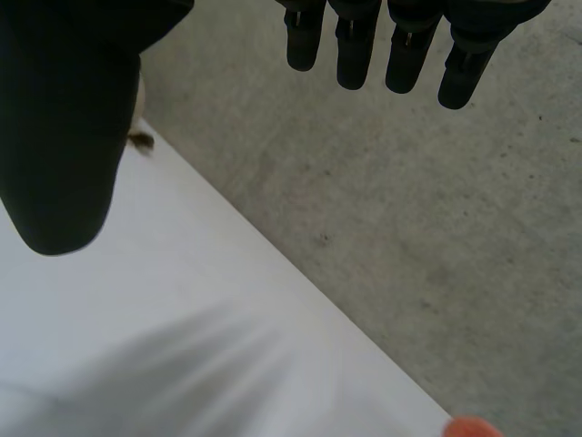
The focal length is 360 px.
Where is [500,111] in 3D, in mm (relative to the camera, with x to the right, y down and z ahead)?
(341, -166, 569)

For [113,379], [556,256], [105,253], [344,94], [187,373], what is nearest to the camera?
[113,379]

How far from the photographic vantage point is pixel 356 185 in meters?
0.63

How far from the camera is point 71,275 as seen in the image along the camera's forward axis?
0.824 ft

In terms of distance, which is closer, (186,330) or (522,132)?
(186,330)

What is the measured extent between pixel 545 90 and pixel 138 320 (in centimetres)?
64.5

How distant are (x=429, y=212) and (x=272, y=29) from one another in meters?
0.46

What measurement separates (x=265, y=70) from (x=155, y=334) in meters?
0.57

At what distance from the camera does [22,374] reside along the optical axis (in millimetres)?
173

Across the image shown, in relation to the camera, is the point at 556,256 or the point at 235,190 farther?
the point at 235,190

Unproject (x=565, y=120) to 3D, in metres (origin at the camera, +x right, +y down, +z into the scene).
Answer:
(0.423, -0.145, 0.541)

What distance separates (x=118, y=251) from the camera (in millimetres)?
312

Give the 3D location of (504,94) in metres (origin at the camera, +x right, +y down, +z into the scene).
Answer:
(0.346, -0.194, 0.568)

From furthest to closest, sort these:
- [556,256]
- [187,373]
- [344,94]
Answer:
[344,94], [556,256], [187,373]

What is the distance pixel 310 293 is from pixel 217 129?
0.38m

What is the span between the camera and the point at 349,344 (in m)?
0.52

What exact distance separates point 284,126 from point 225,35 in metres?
0.23

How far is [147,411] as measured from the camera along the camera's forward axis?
20.2 centimetres

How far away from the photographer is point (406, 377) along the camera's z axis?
0.58 metres

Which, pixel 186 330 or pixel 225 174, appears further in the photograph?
pixel 225 174

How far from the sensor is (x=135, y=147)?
57.9cm

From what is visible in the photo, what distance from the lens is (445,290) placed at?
0.58m

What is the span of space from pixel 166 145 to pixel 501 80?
0.62m
